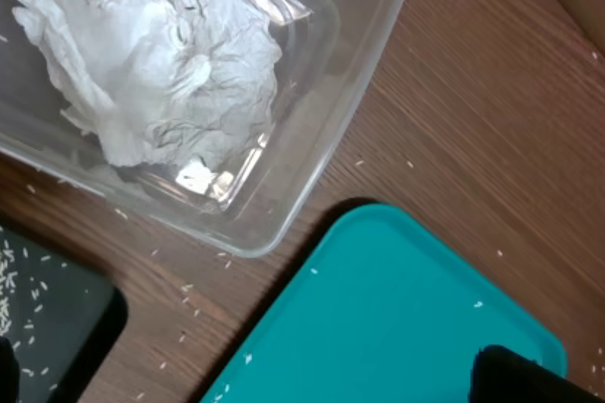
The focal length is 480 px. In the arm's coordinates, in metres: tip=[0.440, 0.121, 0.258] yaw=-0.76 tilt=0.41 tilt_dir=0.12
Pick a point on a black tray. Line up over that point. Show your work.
Black tray: at (79, 320)
Going straight down, the gripper lands at: (149, 189)
Gap right in the picture ≈ -0.050 m
Gap up in the picture ≈ -0.096 m
Picture right, in the arm's axes = (cos(yaw), sin(yaw)) = (cos(-0.76), sin(-0.76)) = (0.725, -0.689)
Picture up, in the arm's axes = (-sin(yaw), cos(yaw)) = (0.689, 0.725)
Move = gap right × picture right + gap up × picture up = -0.050 × (0.725, -0.689) + (-0.096) × (0.689, 0.725) = (-0.102, -0.035) m
New position = tip + move = (0.440, 0.121) + (-0.102, -0.035) = (0.338, 0.086) m
Distance to move = √((-0.102)² + (-0.035)²) = 0.108 m
Lined up already (within 0.02 m)? 0.108 ≥ 0.02, so no
